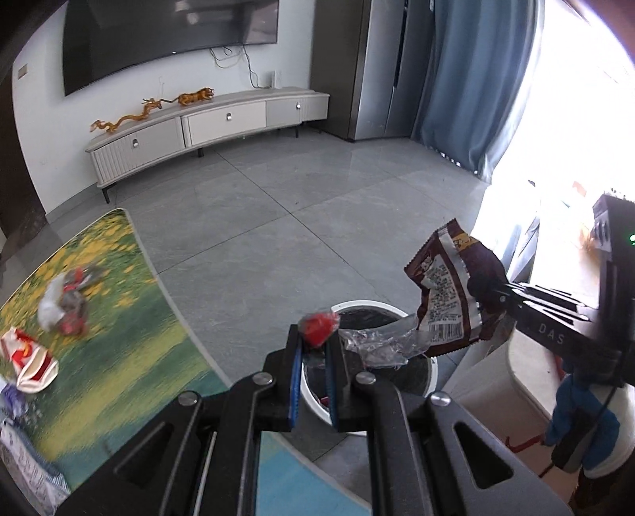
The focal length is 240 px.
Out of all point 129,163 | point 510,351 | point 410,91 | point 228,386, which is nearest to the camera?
point 228,386

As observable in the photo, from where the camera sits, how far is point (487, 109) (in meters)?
1.319

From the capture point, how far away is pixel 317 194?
1193mm

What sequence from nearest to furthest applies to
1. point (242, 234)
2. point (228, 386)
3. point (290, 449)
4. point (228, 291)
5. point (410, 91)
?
point (290, 449) → point (228, 386) → point (228, 291) → point (242, 234) → point (410, 91)

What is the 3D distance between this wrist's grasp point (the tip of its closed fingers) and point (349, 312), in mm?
330

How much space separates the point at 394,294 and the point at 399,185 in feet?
2.771

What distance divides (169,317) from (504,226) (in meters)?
1.764

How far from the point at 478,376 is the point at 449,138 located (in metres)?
2.210

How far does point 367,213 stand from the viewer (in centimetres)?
111.2

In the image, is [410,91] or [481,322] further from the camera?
[410,91]

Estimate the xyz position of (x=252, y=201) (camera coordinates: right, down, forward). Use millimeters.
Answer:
(-298, -317, 1115)

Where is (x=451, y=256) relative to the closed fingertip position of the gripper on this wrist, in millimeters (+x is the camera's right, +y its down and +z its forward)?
(113, -44, 48)

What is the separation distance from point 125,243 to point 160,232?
83.7cm

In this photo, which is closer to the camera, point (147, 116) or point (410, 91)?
point (147, 116)

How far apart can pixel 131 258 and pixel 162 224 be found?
3.013 ft

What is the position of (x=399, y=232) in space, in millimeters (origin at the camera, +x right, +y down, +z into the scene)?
(379, -156, 1039)

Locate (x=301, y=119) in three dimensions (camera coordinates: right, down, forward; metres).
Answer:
(-0.105, -1.175, 1.681)

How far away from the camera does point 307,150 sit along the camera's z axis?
5.263 feet

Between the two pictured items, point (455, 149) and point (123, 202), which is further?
point (455, 149)

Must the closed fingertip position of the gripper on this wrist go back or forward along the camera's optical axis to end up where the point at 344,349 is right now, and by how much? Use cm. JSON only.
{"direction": "back", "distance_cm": 3.2}

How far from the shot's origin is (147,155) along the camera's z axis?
3.663 feet

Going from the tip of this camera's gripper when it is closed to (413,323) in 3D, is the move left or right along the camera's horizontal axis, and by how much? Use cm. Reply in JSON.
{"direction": "right", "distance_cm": 8.4}

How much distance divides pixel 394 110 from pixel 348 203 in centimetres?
134.8

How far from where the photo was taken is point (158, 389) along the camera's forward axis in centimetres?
14.1

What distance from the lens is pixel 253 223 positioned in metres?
1.001

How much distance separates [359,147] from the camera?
5.741 ft

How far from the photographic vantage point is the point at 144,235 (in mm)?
916
